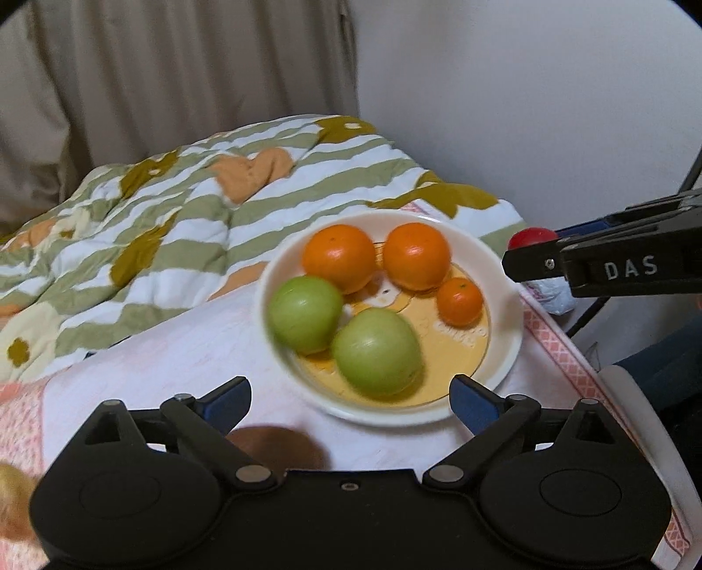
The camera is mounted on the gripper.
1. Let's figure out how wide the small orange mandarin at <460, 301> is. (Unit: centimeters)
Roughly 4.0 centimeters
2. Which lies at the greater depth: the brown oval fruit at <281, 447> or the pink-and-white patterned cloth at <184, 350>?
The pink-and-white patterned cloth
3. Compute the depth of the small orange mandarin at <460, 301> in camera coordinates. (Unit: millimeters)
Roughly 229 millimeters
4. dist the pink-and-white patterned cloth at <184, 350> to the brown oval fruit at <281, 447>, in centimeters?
Roughly 13.4 centimeters
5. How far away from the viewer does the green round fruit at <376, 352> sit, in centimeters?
Roughly 18.6 centimeters
